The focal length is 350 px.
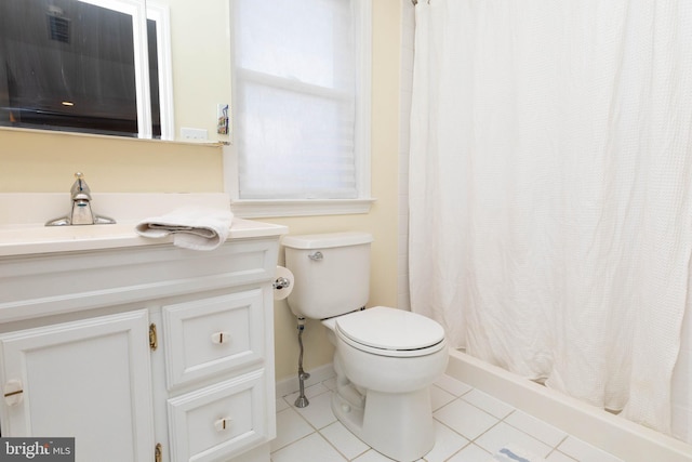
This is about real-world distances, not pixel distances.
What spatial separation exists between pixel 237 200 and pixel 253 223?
32 cm

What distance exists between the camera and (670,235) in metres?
1.10

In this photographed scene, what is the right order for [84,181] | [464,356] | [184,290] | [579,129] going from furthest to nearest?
[464,356]
[579,129]
[84,181]
[184,290]

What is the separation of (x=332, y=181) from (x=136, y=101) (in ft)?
2.81

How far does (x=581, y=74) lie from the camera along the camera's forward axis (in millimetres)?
1251

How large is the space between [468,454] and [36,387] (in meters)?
1.27

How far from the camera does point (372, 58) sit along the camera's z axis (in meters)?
1.75

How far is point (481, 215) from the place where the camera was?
5.24 ft

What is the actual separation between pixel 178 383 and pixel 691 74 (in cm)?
168

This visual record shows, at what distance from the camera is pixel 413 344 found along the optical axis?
1142 mm

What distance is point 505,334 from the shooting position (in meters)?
1.57

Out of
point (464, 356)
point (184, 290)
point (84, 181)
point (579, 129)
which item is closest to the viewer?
point (184, 290)

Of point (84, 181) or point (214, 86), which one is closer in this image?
point (84, 181)

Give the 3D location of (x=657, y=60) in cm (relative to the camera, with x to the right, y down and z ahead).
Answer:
(96, -53, 109)

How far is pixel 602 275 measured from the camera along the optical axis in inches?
48.9

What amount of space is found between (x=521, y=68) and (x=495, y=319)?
41.9 inches

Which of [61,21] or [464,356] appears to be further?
[464,356]

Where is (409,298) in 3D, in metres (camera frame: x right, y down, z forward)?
(0.36, 0.38, 2.02)

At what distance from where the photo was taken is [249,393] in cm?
104

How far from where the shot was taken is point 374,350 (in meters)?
1.15

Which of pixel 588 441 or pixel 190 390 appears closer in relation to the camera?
pixel 190 390

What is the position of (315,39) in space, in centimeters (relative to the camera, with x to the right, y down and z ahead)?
(-14, -87, 161)

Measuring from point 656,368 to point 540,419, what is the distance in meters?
0.46
